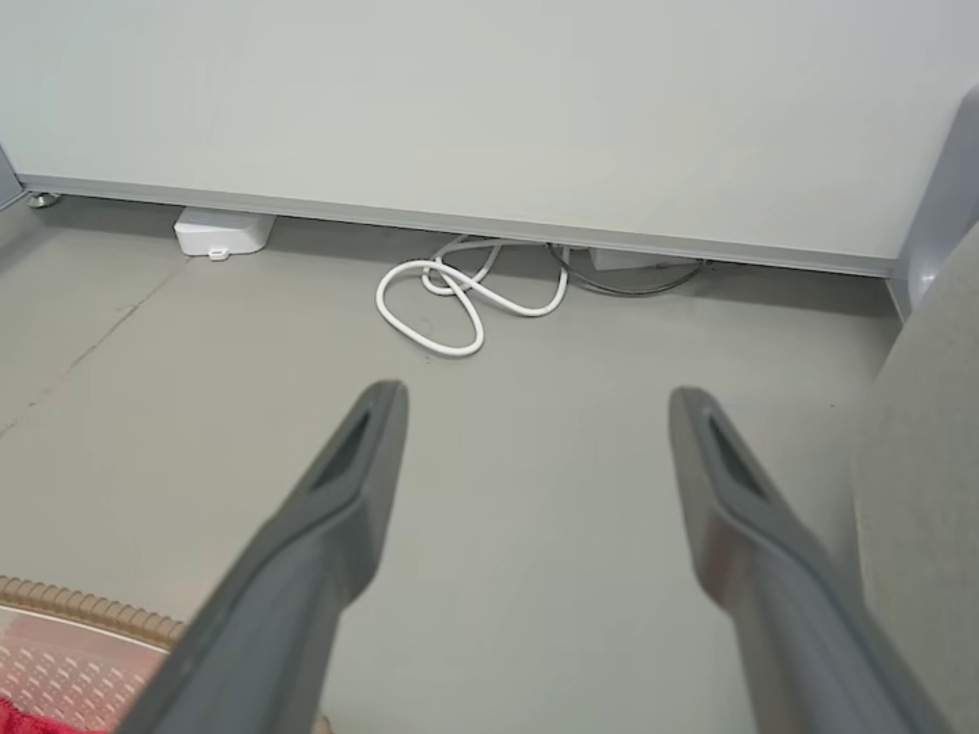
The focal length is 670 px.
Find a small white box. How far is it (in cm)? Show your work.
Position in the image: (218, 234)
Edge pixels: (175, 230), (268, 239)
Apparent span = √((268 − 175)² + (239 − 230)²) = 93 px
Physical span ≈ 10.0 cm
Depth = focal length × physical span / apparent span = 670 × 10.0 / 93 = 72.0 cm
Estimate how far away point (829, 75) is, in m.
0.502
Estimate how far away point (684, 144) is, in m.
0.561
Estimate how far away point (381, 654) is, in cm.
42.4
